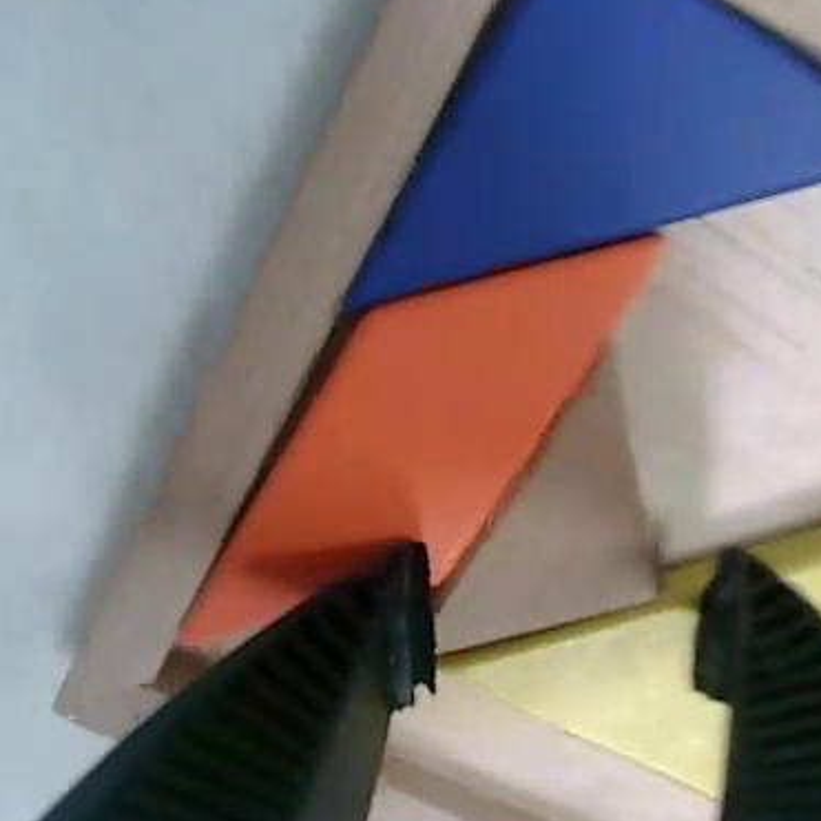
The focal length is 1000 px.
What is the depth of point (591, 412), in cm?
12.4
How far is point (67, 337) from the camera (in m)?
0.12
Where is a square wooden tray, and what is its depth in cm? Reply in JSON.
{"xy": [414, 127], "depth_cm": 11.0}
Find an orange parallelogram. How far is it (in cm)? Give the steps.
Pixel: (439, 403)
Endpoints: (326, 376), (507, 499)
Size in the image = sqrt((507 - 326)^2 + (499 - 376)^2) = 219 px
Physical size ≈ 2.7 cm
Depth = focal length * physical size / size in the image = 1000 * 2.7 / 219 = 12.3 cm
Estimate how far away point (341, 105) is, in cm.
10.9
